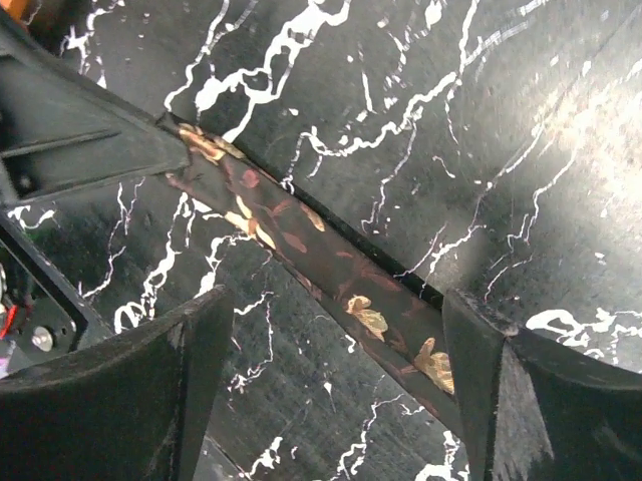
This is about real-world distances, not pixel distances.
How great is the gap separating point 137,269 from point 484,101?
24.0cm

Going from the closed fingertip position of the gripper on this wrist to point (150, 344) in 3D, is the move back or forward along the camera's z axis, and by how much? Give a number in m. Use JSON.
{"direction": "back", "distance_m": 0.054}

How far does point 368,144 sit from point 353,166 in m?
0.01

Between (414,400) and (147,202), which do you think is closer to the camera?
(414,400)

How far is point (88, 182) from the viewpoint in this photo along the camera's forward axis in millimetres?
218

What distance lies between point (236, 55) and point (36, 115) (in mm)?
99

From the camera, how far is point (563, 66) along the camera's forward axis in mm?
169

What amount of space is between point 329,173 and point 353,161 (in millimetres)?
15

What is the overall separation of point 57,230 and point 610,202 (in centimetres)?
35.4

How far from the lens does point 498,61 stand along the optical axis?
0.591 ft

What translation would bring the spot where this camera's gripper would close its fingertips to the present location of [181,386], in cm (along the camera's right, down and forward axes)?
(-3.9, 1.6, -4.2)

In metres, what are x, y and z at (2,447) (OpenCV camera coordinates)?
(-0.040, 0.026, 0.057)

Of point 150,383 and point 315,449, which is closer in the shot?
point 150,383

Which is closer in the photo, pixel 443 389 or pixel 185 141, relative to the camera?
pixel 443 389

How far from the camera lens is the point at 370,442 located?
0.24 metres

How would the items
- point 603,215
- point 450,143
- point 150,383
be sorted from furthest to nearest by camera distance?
point 450,143 → point 603,215 → point 150,383

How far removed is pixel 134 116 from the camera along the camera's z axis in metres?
0.22

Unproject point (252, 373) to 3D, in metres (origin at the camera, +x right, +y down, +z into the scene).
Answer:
(-0.041, 0.082, 0.270)

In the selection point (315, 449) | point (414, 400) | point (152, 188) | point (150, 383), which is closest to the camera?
point (150, 383)

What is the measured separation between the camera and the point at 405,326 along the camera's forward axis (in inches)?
8.11

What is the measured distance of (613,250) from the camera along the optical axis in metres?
0.17

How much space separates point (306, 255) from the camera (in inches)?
8.86

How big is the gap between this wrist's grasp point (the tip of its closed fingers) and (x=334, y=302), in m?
0.08

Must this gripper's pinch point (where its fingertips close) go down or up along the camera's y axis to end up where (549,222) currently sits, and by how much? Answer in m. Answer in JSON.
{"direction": "up", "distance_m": 0.027}

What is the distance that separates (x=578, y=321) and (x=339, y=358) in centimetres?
12.2

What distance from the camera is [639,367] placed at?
6.74 inches

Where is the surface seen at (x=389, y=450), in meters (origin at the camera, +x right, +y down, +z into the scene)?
(0.038, 0.115, 0.234)
